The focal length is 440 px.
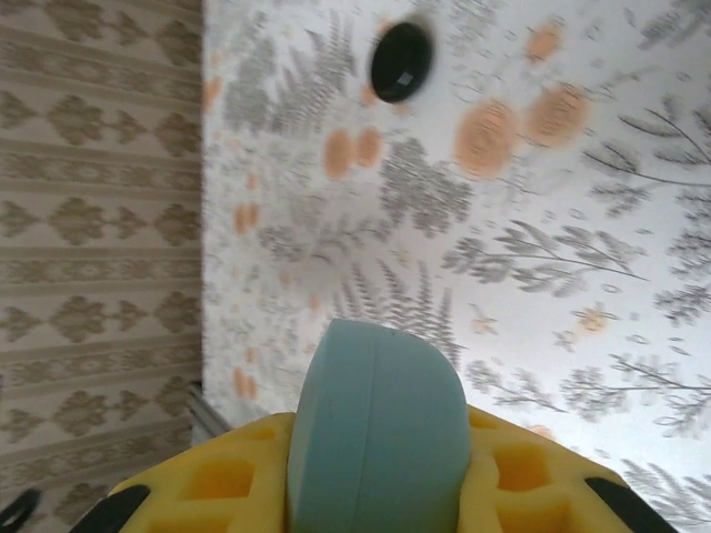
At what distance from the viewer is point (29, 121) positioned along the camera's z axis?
575 mm

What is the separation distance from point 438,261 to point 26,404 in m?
0.638

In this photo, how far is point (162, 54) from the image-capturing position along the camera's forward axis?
66.4cm

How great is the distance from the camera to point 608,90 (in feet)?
0.615

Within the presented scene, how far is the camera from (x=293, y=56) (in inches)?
16.23

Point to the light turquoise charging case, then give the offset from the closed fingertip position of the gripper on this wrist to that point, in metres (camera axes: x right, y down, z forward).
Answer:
[376,429], offset (0.001, -0.012, -0.030)

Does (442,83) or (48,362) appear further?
(48,362)

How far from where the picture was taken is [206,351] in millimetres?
653

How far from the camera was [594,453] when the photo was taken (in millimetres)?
195

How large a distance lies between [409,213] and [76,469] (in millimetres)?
663

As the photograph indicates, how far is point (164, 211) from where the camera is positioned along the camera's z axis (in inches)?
26.95

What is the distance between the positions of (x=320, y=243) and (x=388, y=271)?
9.3 centimetres

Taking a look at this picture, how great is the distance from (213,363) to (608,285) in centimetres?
55.7

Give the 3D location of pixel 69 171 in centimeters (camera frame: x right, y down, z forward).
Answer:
(-40.9, -13.4, 60.6)

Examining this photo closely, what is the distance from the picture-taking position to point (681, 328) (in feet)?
0.550

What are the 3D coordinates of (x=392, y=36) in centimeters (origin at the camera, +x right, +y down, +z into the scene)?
(2.1, -14.5, 27.1)

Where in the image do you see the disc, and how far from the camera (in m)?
(400,61), 0.265 m

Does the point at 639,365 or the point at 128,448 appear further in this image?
the point at 128,448

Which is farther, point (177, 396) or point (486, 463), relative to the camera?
point (177, 396)
